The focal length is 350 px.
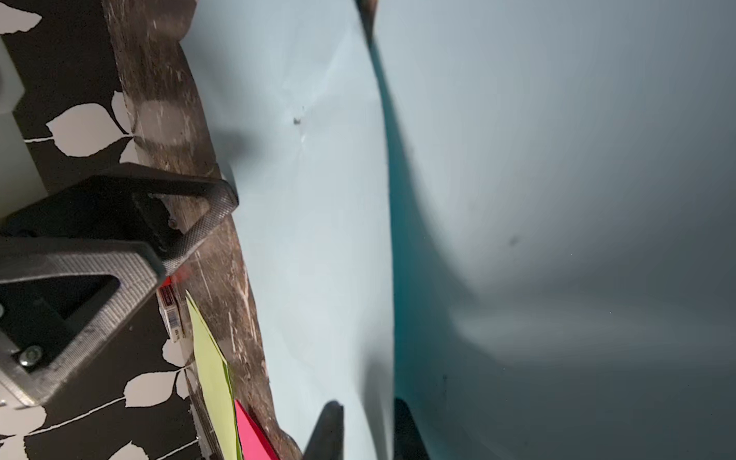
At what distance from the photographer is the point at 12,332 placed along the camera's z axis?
4.84 inches

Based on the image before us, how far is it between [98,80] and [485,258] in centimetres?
67.8

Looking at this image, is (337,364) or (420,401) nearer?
(420,401)

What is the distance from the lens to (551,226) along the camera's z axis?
0.057m

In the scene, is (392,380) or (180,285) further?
(180,285)

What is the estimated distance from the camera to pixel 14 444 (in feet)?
1.901

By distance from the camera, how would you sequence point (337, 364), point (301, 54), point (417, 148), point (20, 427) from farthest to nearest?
point (20, 427) > point (337, 364) > point (301, 54) > point (417, 148)

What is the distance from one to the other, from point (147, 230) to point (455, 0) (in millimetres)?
178

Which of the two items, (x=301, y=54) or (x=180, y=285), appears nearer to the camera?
(x=301, y=54)

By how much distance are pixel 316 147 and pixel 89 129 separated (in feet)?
2.049

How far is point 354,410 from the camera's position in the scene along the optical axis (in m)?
0.126

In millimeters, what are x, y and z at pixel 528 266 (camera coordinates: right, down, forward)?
(28, 6, 61)

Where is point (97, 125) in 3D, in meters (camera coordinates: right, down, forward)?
(-0.436, -0.157, 0.541)

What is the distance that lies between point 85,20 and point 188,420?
0.724 meters

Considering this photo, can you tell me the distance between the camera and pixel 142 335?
659 millimetres

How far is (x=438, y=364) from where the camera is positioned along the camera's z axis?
87 mm

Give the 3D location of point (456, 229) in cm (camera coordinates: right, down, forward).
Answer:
(1.8, 0.0, 7.2)

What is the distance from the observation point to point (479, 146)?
0.062 metres

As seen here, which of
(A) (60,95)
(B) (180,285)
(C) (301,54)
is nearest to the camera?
(C) (301,54)

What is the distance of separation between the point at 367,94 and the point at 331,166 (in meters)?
0.024

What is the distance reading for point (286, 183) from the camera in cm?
12.3

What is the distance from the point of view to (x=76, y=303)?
0.474 ft

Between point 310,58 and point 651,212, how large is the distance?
80 millimetres
